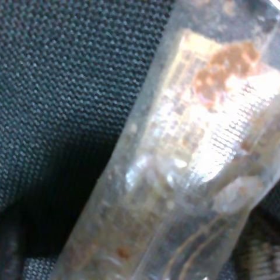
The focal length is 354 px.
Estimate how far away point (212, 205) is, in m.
0.083
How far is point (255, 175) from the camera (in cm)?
8.1
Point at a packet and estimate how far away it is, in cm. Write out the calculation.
Location: (192, 158)
Edge pixels: (125, 126), (267, 192)
Size in the image = √((267 − 125)² + (192 − 126)²) = 157 px
Physical size ≈ 3.7 cm
Depth = focal length × physical size ÷ size in the image = 354 × 3.7 ÷ 157 = 8.3 cm
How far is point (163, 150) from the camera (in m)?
0.083
